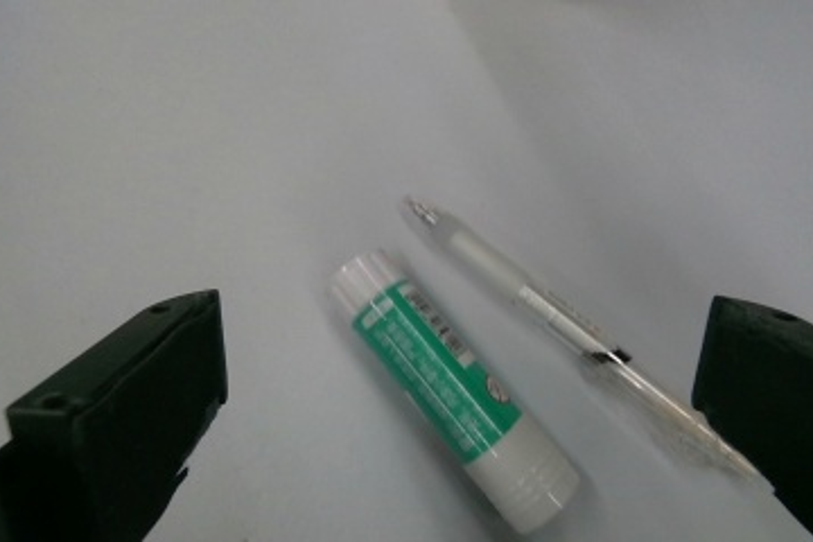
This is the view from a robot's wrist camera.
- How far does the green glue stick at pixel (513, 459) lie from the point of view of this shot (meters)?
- approx. 0.143 m
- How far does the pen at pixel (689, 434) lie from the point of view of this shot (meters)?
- approx. 0.160 m
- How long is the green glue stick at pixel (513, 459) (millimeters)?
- approx. 97 mm
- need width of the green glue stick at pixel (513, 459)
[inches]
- approx. 0.9 in
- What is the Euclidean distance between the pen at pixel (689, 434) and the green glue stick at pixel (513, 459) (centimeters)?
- approx. 6.4 cm
